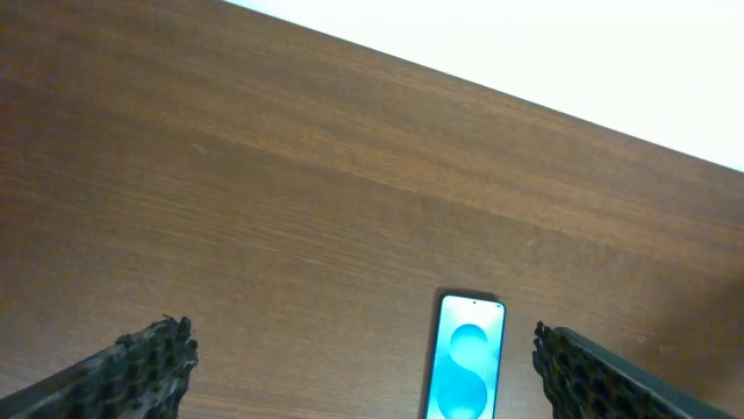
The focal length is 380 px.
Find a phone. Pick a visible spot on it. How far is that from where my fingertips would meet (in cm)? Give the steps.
Where the fingertips would meet: pixel (369, 344), depth ≈ 9.5 cm
Phone: pixel (471, 315), depth ≈ 41.1 cm
Forward = object depth - fingertip depth = 41.1 - 9.5 = 31.6 cm
Right of the fingertips ≈ 10.8 cm
Down from the fingertips ≈ 8.1 cm
Straight-line distance = √(forward² + right² + down²) = √(31.6² + 10.8² + 8.1²) = 34.4 cm
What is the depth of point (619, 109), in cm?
44.5
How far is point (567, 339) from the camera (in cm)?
8.9
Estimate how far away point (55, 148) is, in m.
0.36
